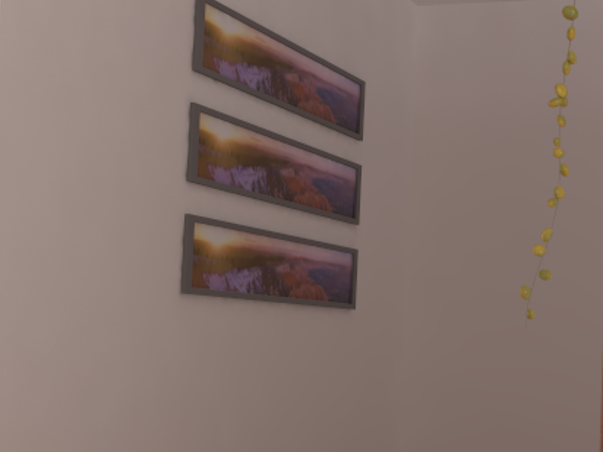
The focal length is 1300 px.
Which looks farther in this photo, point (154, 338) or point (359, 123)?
point (359, 123)

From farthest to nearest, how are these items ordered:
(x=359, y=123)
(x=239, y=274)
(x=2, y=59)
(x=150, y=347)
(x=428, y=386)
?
(x=428, y=386) → (x=359, y=123) → (x=239, y=274) → (x=150, y=347) → (x=2, y=59)

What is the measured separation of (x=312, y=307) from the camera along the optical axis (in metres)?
4.98

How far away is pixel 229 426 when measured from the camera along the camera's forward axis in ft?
14.3

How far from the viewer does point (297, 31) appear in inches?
191

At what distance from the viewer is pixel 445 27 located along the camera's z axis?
5.98 metres

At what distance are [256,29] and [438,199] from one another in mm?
1692

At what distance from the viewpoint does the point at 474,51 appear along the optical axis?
5.91 metres

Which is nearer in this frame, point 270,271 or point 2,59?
point 2,59

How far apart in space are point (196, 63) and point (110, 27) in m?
0.47

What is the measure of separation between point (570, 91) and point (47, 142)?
2947 mm

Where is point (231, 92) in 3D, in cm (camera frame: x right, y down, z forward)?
(-23, -44, 437)

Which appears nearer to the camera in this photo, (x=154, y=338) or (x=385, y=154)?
(x=154, y=338)

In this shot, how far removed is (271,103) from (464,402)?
6.15ft

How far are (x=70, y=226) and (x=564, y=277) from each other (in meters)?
2.75

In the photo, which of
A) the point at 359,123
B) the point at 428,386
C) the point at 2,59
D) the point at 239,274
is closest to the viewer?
the point at 2,59

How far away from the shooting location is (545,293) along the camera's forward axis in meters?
5.67

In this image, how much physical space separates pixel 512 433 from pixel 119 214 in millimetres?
2581

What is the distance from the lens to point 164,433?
13.1ft

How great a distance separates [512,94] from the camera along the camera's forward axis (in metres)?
5.82

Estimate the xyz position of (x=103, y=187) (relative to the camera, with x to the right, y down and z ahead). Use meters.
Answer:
(-0.55, -0.10, 3.68)

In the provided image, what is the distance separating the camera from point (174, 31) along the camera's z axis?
403cm

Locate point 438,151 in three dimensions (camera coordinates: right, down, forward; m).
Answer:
(0.63, -0.34, 5.94)
